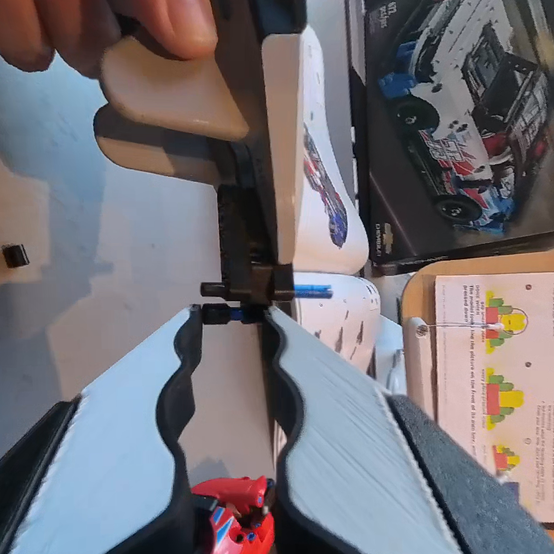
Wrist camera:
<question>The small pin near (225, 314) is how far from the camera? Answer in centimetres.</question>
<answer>Estimated at 14 cm.</answer>
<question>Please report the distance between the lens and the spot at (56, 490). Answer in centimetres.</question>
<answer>It's about 7 cm away.</answer>
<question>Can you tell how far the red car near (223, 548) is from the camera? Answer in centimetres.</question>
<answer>Depth: 20 cm.</answer>
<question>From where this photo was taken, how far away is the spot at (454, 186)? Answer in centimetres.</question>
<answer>Approximately 61 cm.</answer>
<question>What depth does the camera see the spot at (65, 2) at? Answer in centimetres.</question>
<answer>The spot at (65, 2) sits about 14 cm away.</answer>
